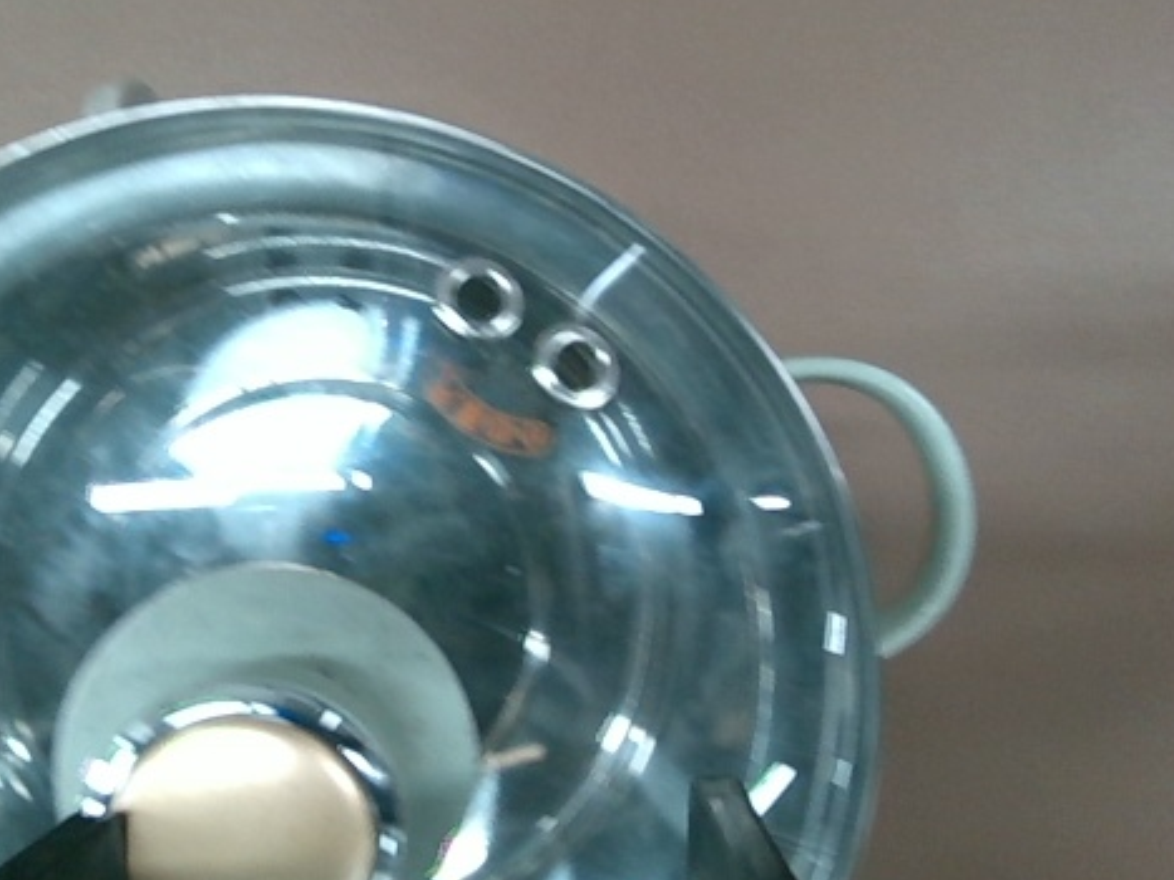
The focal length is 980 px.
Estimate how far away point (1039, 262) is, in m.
0.34
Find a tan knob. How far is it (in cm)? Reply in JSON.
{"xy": [250, 843], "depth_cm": 14.0}
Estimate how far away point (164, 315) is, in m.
0.23
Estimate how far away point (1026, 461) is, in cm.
33.9
